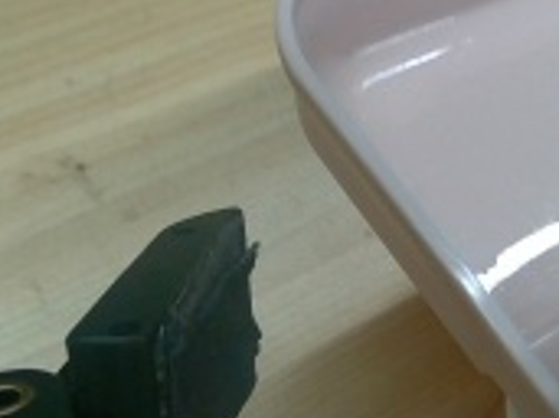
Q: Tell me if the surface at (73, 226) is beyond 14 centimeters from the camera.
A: yes
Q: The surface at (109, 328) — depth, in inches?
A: Roughly 3.1 inches from the viewpoint.
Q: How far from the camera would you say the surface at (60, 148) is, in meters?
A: About 0.222 meters from the camera.
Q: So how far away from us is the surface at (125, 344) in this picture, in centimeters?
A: 7.6 centimeters, roughly.
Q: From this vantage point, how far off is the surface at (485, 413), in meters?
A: Its depth is about 0.190 meters.
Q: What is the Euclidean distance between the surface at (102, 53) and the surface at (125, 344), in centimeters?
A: roughly 17.9 centimeters
